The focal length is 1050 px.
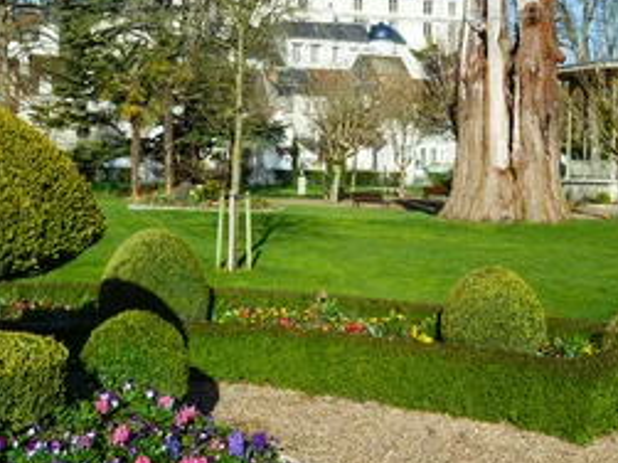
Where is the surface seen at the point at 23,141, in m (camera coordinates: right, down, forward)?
(-1.67, -0.52, 6.02)

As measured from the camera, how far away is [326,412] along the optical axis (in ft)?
28.8

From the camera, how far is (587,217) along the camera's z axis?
2820cm

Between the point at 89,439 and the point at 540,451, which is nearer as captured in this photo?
the point at 89,439

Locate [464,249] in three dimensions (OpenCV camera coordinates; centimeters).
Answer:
(282, 33, 1984)

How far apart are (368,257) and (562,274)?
319 centimetres

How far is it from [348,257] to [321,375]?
8814mm

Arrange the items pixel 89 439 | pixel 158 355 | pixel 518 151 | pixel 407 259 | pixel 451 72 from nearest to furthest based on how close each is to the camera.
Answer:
1. pixel 89 439
2. pixel 158 355
3. pixel 407 259
4. pixel 518 151
5. pixel 451 72

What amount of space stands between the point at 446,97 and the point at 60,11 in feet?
64.5

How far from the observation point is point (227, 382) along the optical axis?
967 cm

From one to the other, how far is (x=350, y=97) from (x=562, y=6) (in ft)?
52.9

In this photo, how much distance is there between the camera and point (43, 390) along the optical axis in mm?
5810

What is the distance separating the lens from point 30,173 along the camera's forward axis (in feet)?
19.4

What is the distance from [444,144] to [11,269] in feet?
234

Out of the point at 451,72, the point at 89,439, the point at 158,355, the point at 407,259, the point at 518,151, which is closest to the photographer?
the point at 89,439

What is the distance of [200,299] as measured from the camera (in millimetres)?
10575

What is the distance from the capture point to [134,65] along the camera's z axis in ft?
122

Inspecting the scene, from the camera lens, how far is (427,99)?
51774 mm

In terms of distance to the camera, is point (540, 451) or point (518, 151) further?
point (518, 151)

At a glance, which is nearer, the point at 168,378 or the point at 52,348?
the point at 52,348

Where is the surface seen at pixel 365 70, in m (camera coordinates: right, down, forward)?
(3.11, -9.02, 59.13)

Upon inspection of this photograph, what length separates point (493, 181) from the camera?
25.7 meters

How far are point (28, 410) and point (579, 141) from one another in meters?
47.9
